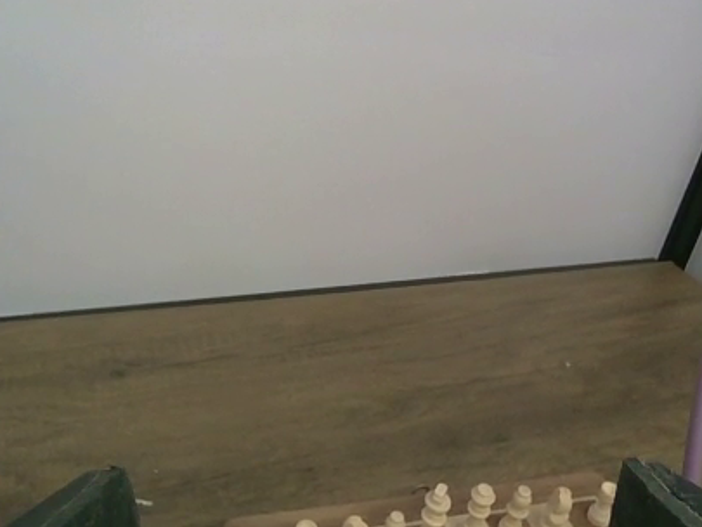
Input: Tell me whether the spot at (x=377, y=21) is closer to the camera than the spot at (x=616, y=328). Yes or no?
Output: yes
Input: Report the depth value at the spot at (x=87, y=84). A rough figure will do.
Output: approximately 586 mm
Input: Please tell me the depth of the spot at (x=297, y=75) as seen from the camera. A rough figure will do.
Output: approximately 649 mm
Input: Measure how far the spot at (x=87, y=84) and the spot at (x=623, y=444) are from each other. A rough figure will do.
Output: approximately 562 mm
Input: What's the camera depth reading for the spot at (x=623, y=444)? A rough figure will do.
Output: approximately 591 mm
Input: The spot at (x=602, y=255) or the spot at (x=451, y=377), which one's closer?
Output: the spot at (x=451, y=377)
